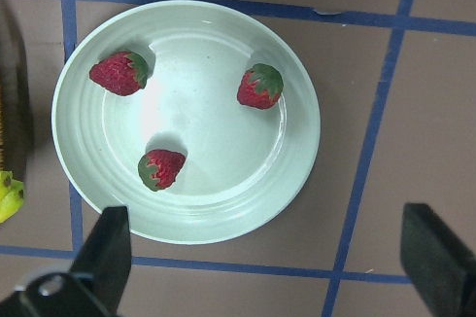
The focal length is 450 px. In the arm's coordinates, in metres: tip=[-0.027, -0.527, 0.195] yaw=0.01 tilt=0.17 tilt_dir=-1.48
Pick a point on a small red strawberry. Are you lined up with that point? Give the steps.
Small red strawberry: at (259, 89)
Where the gripper would land: (250, 68)
Error right in the image ≈ 0.006 m
Error up in the image ≈ -0.012 m
Image right, in the arm's axes = (cos(yaw), sin(yaw)) = (cos(0.01), sin(0.01)) = (1.000, 0.010)
Image up, in the arm's axes = (-sin(yaw), cos(yaw)) = (-0.010, 1.000)
Move = error right · image right + error up · image up = 0.006 · (1.000, 0.010) + (-0.012) · (-0.010, 1.000) = (0.006, -0.012) m
Goal = tip + move = (-0.027, -0.527) + (0.006, -0.012) = (-0.021, -0.539) m
Distance to move = √(0.006² + (-0.012)²) = 0.013 m
Lined up (within 0.02 m)? 0.013 < 0.02, so yes
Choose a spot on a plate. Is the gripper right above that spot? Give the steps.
Plate: at (251, 157)
Where the gripper would land: (250, 68)
Error right in the image ≈ 0.001 m
Error up in the image ≈ -0.078 m
Image right, in the arm's axes = (cos(yaw), sin(yaw)) = (cos(0.01), sin(0.01)) = (1.000, 0.010)
Image up, in the arm's axes = (-sin(yaw), cos(yaw)) = (-0.010, 1.000)
Move = error right · image right + error up · image up = 0.001 · (1.000, 0.010) + (-0.078) · (-0.010, 1.000) = (0.002, -0.078) m
Goal = tip + move = (-0.027, -0.527) + (0.002, -0.078) = (-0.025, -0.605) m
Distance to move = √(0.002² + (-0.078)²) = 0.078 m
Lined up (within 0.02 m)? 0.078 ≥ 0.02, so no
